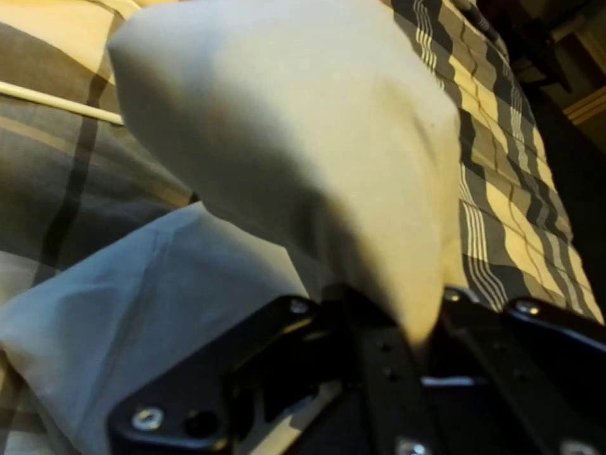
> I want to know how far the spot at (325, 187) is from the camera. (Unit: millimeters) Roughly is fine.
116 millimetres
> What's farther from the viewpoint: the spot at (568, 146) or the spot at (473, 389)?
The spot at (568, 146)
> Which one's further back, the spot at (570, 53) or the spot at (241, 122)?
The spot at (570, 53)
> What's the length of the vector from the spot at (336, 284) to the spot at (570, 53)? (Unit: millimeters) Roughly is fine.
2704 millimetres
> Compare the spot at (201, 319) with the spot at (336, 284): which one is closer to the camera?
The spot at (336, 284)
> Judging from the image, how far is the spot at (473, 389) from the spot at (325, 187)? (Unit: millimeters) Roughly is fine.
55 millimetres
